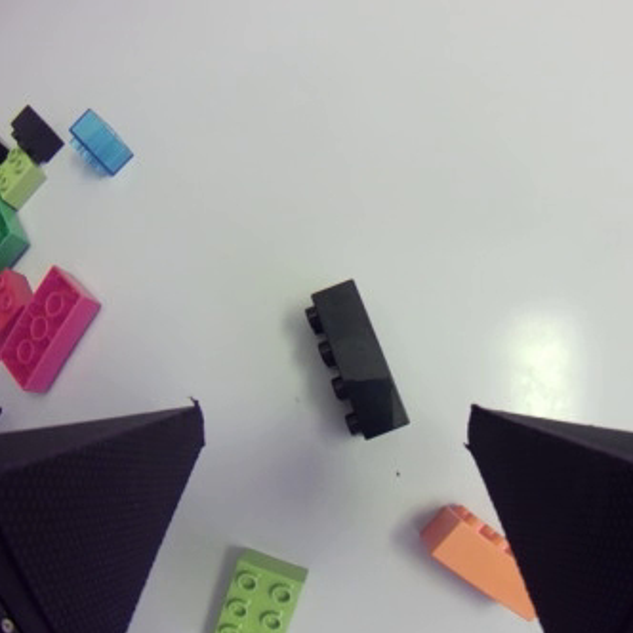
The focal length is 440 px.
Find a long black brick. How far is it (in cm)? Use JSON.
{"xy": [359, 357], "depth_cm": 17.1}
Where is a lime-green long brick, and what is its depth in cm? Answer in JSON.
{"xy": [258, 605], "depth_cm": 15.8}
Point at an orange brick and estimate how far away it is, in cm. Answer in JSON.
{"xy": [475, 555], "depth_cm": 14.9}
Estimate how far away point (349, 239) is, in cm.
21.5
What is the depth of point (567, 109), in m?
0.232
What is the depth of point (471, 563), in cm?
14.9
